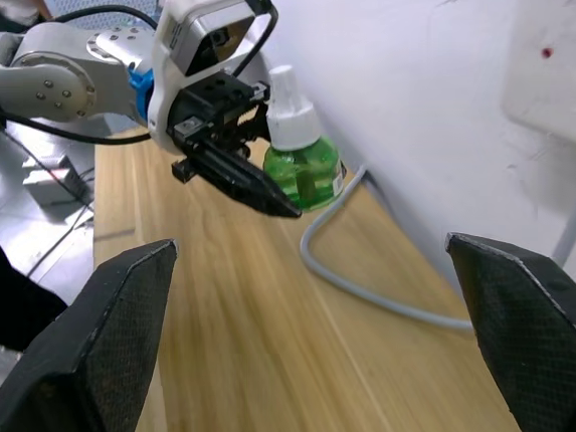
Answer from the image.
Q1. What's the distance to the spot at pixel column 11, row 69 from the camera position? [centimetres]
A1. ~25.6 cm

Q2. Between the spot at pixel column 254, row 94 and the spot at pixel column 327, row 431, how far is it? [centimetres]
A2. ~22.7 cm

Q3. Camera-wise, the spot at pixel column 254, row 94 or the spot at pixel column 439, row 58, which is closer?
A3. the spot at pixel column 254, row 94

Q4. How far does the camera sit from the spot at pixel column 383, row 335? [centimetres]
A4. ~31.2 cm

Q5. depth of the spot at pixel column 104, row 359
[centimetres]
A5. ~6.4 cm

Q6. Tell me how far it is between the spot at pixel column 291, row 415 and the spot at pixel column 439, row 58. [centimetres]
A6. ~28.0 cm

Q7. At what distance from the camera does the spot at pixel column 291, row 415 appear? [centimetres]
A7. ~27.7 cm

